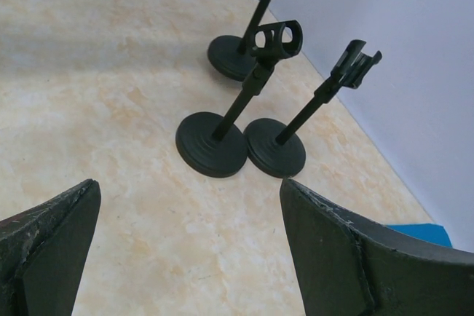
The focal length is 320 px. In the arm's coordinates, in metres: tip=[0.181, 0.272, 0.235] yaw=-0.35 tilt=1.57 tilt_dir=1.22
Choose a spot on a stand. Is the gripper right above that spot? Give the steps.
Stand: pixel (277, 151)
Going straight down, the gripper lands at: (110, 300)
Gap right in the image ≈ 0.213 m
Gap up in the image ≈ 0.228 m
Image right, in the arm's axes = (cos(yaw), sin(yaw)) = (cos(-0.35), sin(-0.35)) = (0.939, -0.343)
Image up, in the arm's axes = (-sin(yaw), cos(yaw)) = (0.343, 0.939)
Move = gap right × image right + gap up × image up = 0.213 × (0.939, -0.343) + 0.228 × (0.343, 0.939) = (0.278, 0.141) m
Target = tip + move = (0.181, 0.272) + (0.278, 0.141) = (0.459, 0.413) m
Length of the move = √(0.278² + 0.141²) = 0.312 m
Lined up (within 0.02 m)? 0.312 ≥ 0.02, so no
